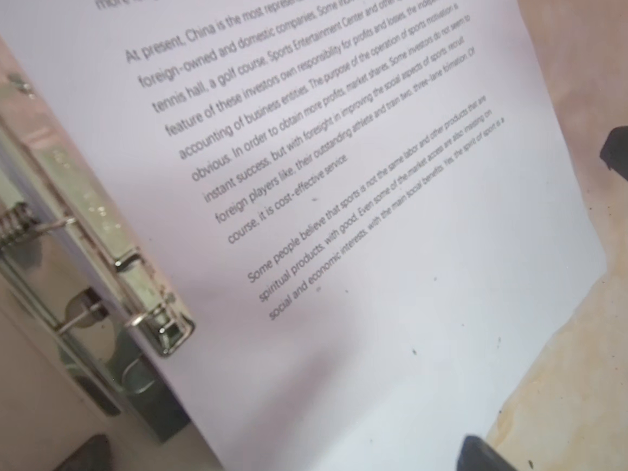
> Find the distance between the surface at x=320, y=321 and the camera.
Roughly 0.125 m.
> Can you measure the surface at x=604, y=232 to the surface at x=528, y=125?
Roughly 0.098 m.
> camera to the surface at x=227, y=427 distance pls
Roughly 0.107 m.
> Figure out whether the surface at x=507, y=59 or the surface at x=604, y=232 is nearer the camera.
The surface at x=507, y=59.
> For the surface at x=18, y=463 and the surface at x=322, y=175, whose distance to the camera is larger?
The surface at x=322, y=175.
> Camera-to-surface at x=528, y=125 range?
Roughly 0.199 m.
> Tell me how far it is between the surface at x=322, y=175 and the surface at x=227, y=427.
Roughly 0.081 m.
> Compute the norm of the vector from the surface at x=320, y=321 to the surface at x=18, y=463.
Roughly 0.088 m.
